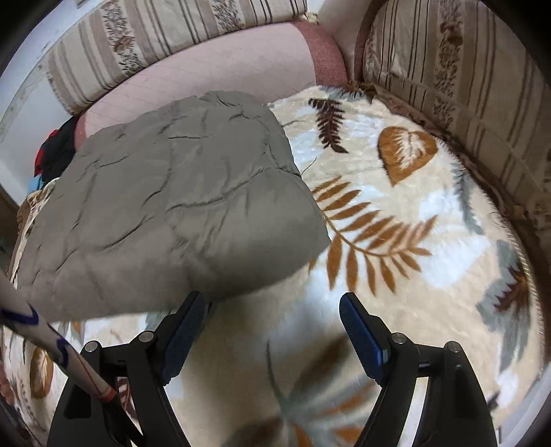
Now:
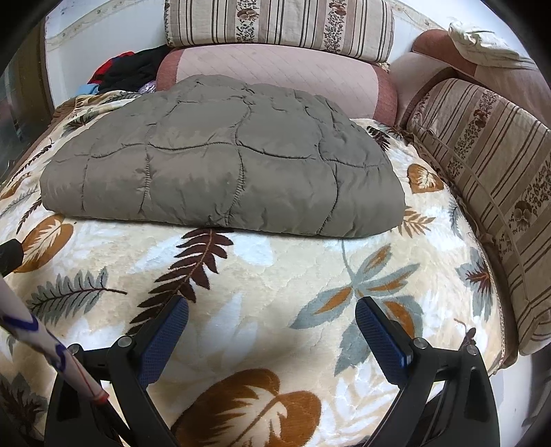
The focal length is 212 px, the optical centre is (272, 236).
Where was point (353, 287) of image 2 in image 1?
[284, 418]
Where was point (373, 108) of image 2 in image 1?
[312, 72]
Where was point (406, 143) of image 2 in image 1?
[370, 100]
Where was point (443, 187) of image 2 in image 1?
[437, 148]
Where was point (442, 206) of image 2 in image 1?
[443, 184]
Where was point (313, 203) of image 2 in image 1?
hidden
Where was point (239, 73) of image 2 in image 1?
[140, 110]
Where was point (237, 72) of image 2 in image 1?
[137, 111]
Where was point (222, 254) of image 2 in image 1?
hidden
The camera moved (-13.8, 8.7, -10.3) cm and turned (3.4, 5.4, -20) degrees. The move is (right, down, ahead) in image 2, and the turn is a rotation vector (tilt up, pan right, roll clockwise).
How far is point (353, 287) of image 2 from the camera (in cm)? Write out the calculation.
Match in image 1: (284, 418)
Lens distortion: too large to triangulate
Depth by eye ≈ 21.2 cm
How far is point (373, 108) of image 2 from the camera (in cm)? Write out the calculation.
Match in image 1: (312, 72)
Lens distortion: too large to triangulate
Depth by eye ≈ 52.2 cm
